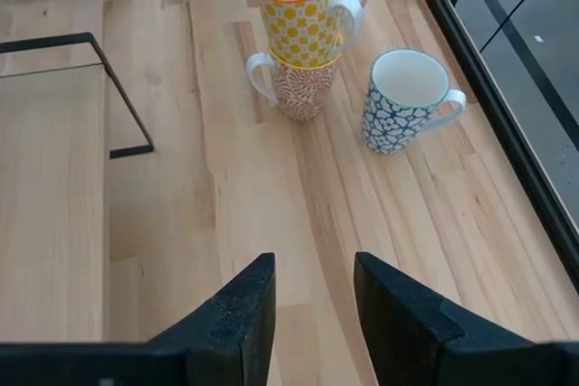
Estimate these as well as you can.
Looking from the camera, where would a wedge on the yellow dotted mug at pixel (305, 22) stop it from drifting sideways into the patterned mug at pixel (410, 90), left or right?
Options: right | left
right
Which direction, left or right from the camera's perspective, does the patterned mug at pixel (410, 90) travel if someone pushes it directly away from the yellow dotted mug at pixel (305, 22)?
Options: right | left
right
